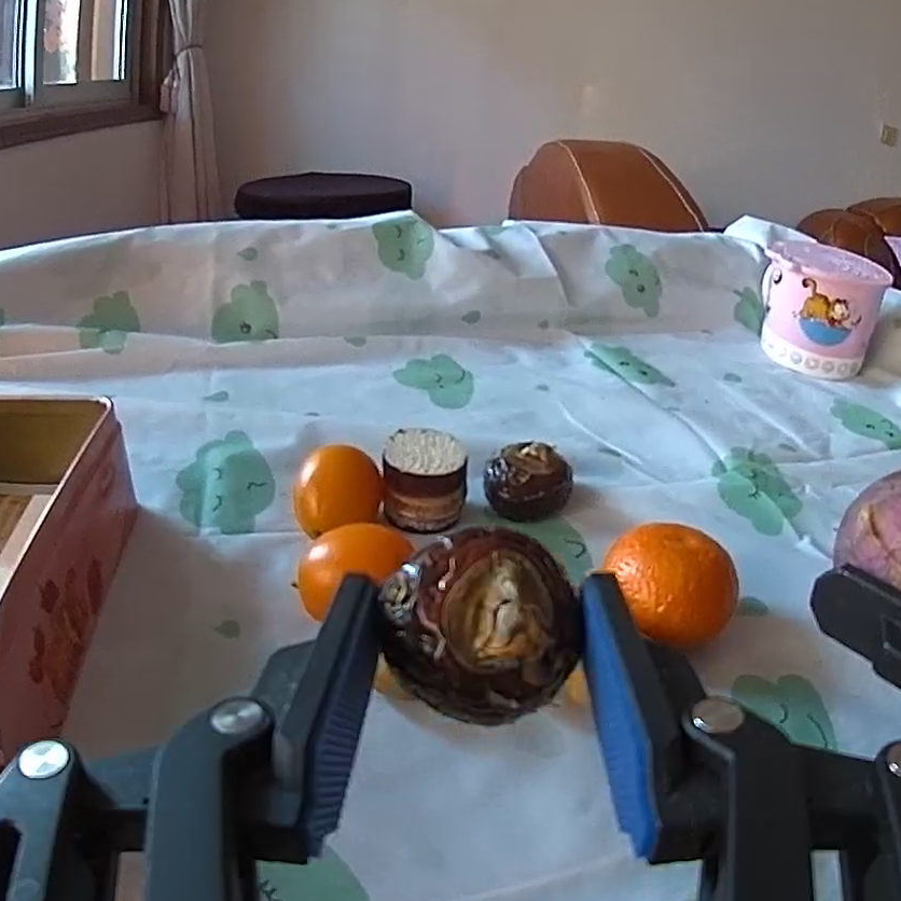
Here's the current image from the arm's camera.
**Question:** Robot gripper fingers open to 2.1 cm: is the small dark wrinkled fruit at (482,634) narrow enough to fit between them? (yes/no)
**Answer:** No.

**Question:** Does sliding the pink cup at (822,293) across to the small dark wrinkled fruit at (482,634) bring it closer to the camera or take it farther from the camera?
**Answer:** Closer.

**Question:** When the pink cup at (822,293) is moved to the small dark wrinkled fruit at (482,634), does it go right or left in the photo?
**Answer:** Left.

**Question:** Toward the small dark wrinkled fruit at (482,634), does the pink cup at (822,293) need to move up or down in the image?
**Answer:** Down.

